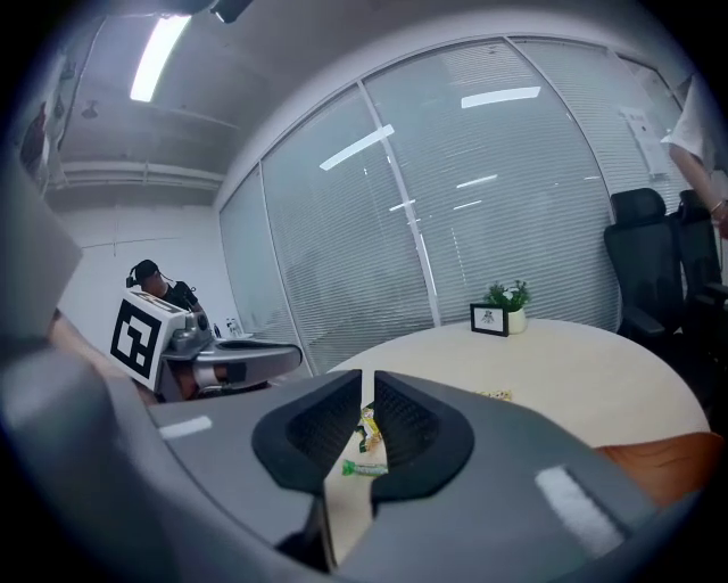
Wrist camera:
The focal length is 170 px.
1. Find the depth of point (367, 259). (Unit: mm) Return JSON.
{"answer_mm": 941}
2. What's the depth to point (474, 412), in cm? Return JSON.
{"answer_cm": 5.3}
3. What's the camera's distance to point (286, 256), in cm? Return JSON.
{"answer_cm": 122.8}
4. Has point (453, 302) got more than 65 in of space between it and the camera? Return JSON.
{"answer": false}
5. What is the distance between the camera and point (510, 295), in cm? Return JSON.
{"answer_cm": 47.4}
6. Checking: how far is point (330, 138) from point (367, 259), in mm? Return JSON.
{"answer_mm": 849}
